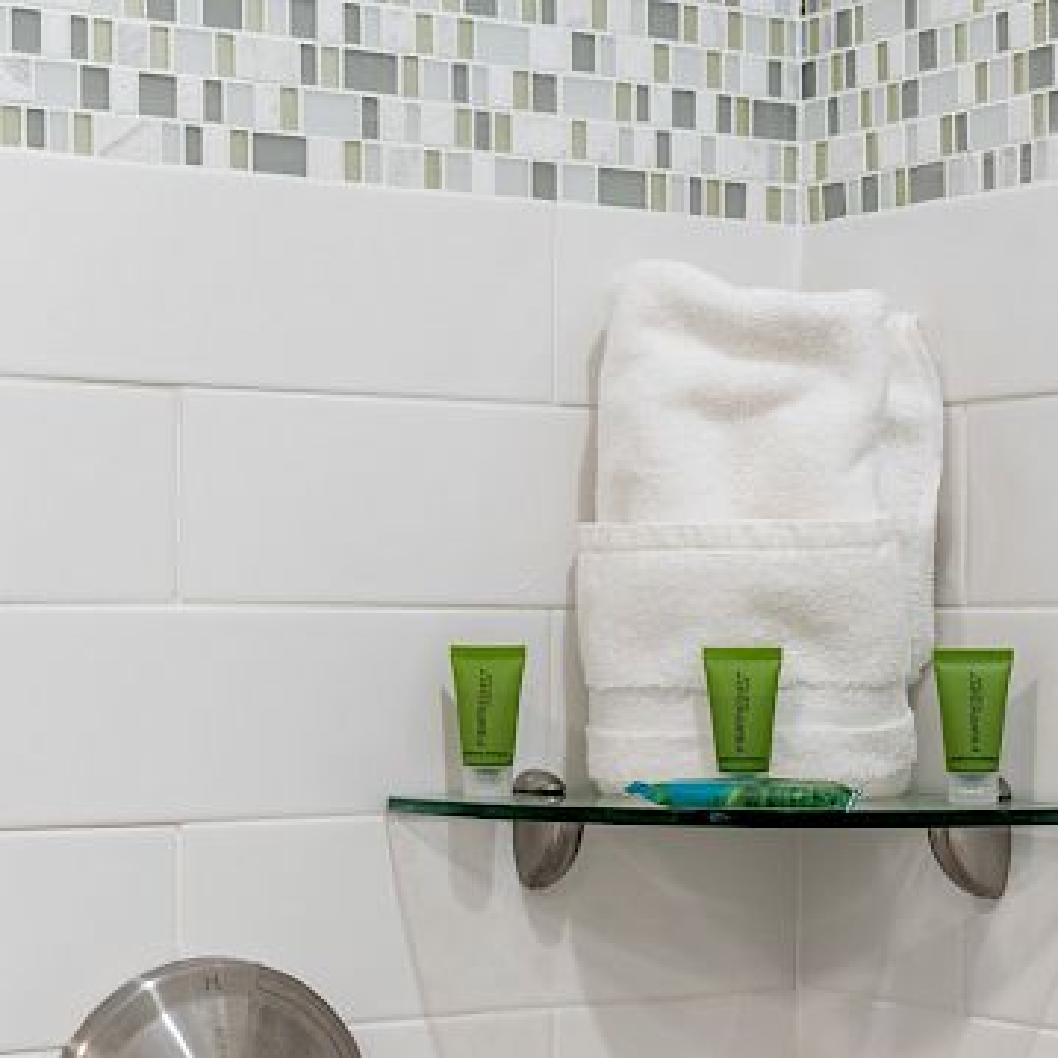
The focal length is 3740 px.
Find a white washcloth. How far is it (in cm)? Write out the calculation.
Location: (761, 523)
Opposite edges: (767, 293), (773, 764)
Size in the image = sqrt((773 - 767)^2 + (764 - 293)^2) = 471 px
True size ≈ 23.3 cm
Depth = focal length * true size / size in the image = 3740 * 23.3 / 471 = 185.0 cm
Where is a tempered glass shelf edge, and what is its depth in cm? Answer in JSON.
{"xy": [755, 817], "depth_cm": 172.0}
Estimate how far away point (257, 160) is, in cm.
181.6
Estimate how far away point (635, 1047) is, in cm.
195.4
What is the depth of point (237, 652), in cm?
181.5
